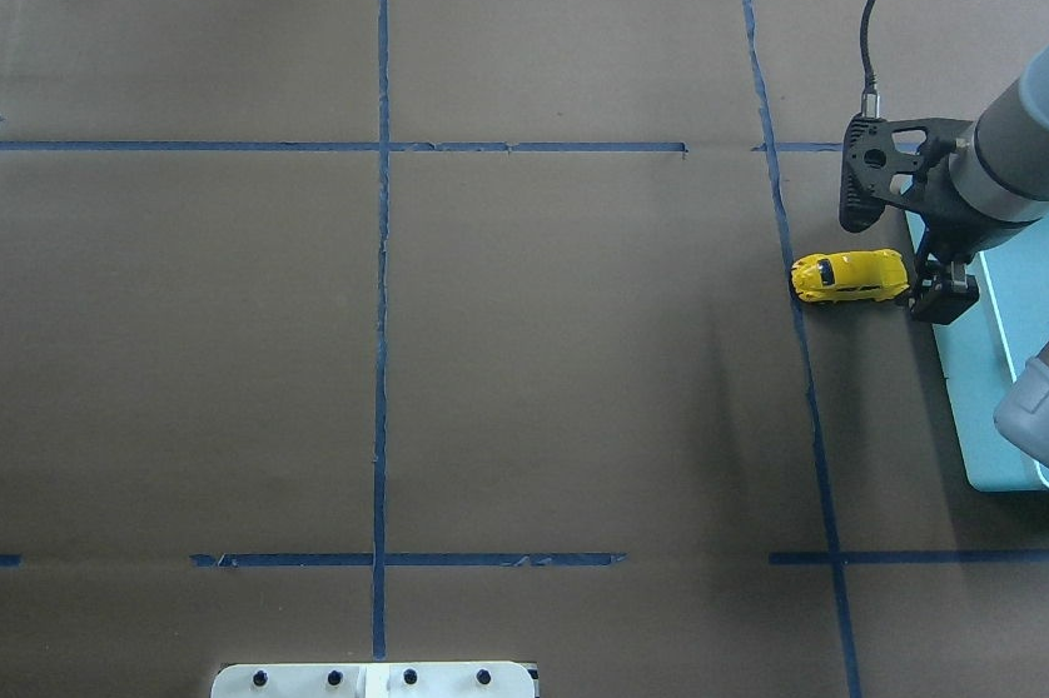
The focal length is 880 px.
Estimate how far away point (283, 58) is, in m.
0.934
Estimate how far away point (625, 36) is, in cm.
94.5
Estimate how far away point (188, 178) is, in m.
0.886
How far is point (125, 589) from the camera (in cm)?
74.4
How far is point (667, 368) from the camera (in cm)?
82.1
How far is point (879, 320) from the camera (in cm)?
83.2
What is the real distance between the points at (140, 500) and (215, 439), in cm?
8.2
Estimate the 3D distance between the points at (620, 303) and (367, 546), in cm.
32.5
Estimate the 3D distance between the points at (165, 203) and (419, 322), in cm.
28.1
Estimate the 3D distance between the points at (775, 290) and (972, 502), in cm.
24.7
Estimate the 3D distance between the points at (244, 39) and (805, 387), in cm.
66.3
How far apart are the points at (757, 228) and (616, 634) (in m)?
0.407
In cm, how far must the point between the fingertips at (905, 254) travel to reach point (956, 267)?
10.8
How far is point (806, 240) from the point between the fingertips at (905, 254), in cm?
11.1
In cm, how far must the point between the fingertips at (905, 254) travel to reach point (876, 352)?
11.4
